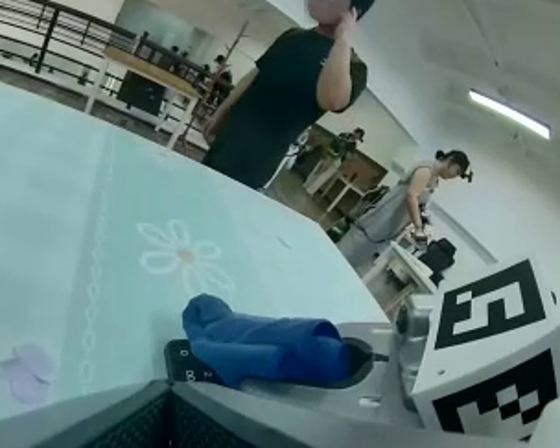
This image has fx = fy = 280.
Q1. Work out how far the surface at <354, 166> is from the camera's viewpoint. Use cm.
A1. Close to 611cm.

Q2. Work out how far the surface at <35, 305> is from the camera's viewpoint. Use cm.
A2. Close to 15cm.

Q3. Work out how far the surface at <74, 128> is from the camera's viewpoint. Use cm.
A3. Close to 43cm.

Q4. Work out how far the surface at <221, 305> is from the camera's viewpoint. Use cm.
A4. Close to 24cm.

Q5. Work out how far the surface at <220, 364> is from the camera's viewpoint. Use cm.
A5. Close to 18cm.

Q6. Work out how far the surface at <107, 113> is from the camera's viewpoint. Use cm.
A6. Close to 269cm.

